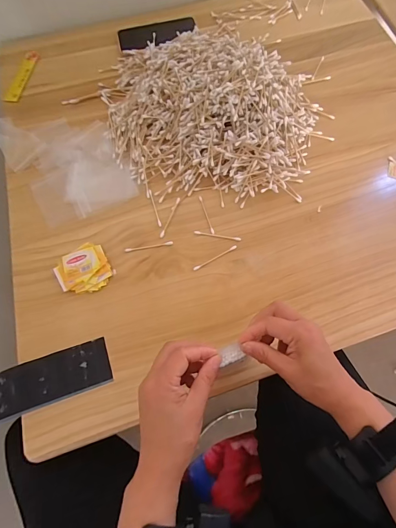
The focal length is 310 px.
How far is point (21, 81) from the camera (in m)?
0.62
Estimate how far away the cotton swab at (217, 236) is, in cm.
47.8
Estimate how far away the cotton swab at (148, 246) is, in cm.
46.9
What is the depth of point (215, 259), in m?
0.46
